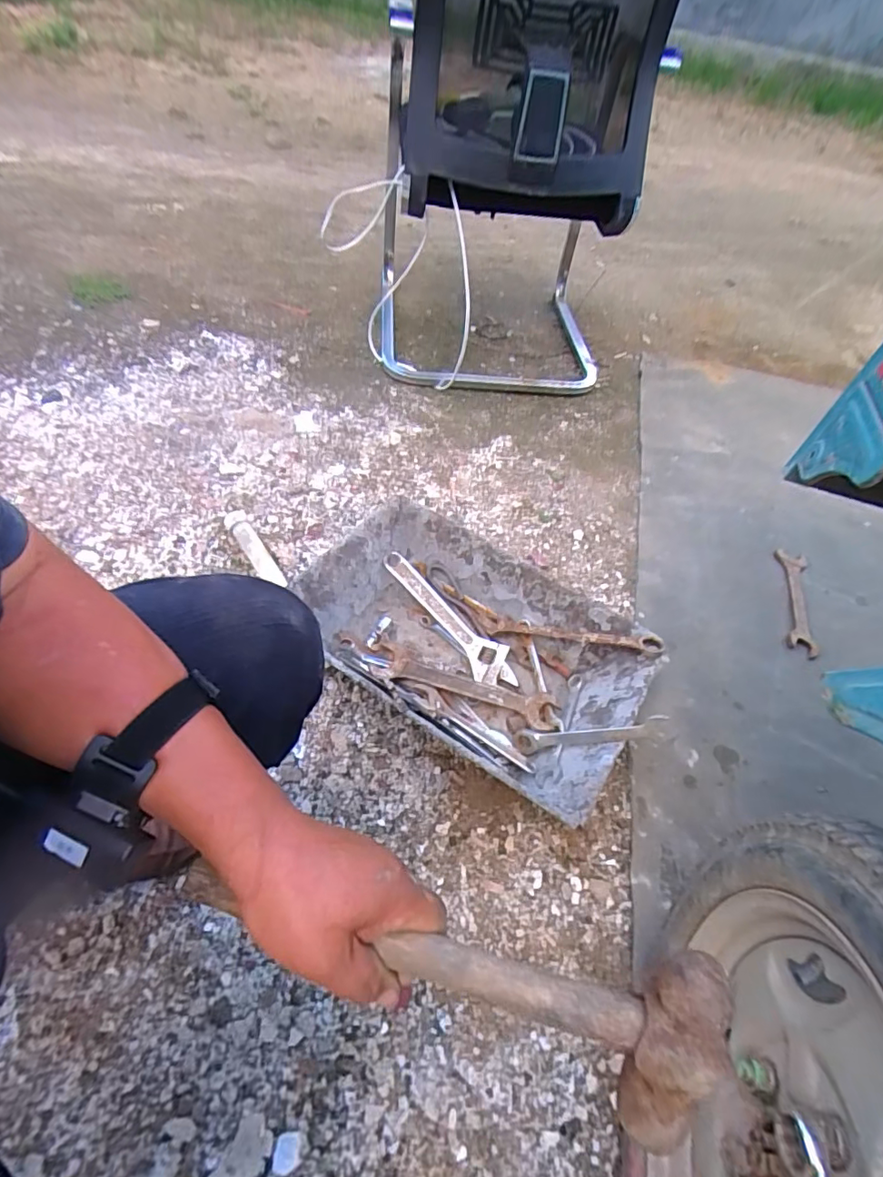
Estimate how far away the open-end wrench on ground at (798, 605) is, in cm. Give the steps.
Edges: (793, 556), (808, 659)
Physical size parallel to the image plane ≈ 19.0 cm
Apparent size = sqrt((808 - 793)^2 + (659 - 556)^2) = 104 px
Focal length ≈ 530 px
Depth = focal length * physical size / apparent size = 530 * 19.0 / 104 = 96.8 cm
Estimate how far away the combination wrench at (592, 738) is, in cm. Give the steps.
Edges: (517, 743), (664, 727)
Physical size parallel to the image plane ≈ 19.2 cm
Apparent size = sqrt((664 - 517)^2 + (743 - 727)^2) = 148 px
Depth = focal length * physical size / apparent size = 530 * 19.2 / 148 = 68.8 cm
